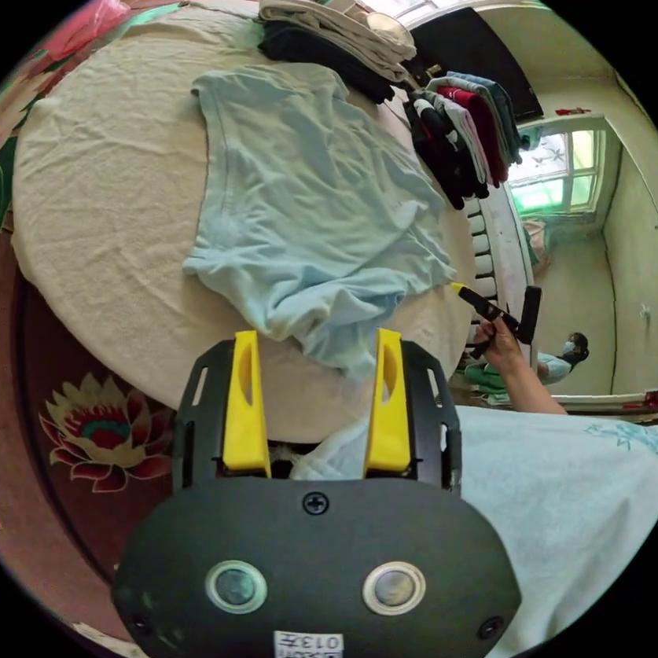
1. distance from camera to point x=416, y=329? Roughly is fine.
0.37 m
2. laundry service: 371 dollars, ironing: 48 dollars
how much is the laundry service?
371 dollars
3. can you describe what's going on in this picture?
a black gripper with yellow jaws is in front of a light blue garment spread out on a cream-covered surface. someone's hand on the right holds another black and yellow tool at the garment's edge. there are stacks of folded clothes at the back and a mirror reflecting part of the room.
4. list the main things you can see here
light blue garment, folded clothes, gripper, hand, mirror, flower-patterned rug
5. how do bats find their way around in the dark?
many bats make high-pitched sounds and listen for the echoes.
